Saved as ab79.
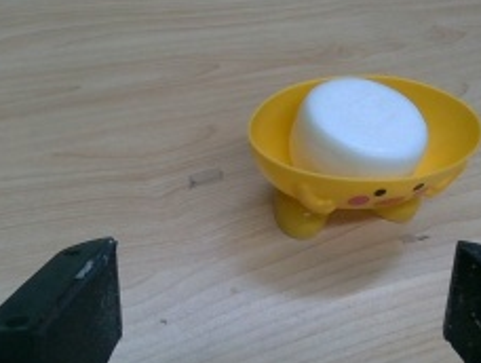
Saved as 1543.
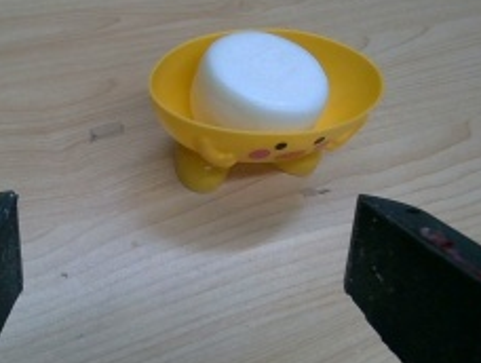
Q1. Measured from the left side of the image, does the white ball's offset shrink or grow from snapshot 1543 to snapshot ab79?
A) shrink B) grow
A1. B)

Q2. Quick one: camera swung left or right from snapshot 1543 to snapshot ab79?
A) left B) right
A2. A)

